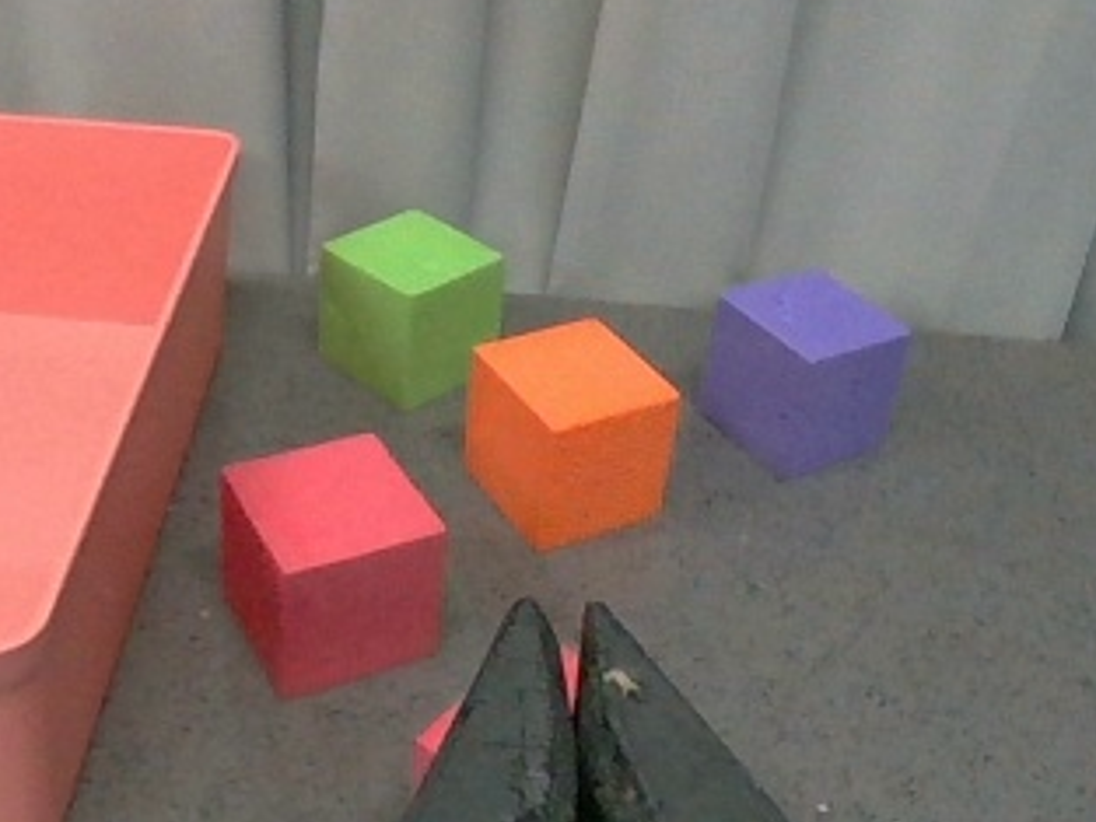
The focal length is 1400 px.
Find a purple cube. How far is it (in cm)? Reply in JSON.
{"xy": [807, 362], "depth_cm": 57.4}
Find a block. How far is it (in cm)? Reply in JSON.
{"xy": [330, 543], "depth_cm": 45.9}
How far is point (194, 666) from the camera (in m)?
0.489
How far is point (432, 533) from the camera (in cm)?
46.5
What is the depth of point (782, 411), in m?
0.593
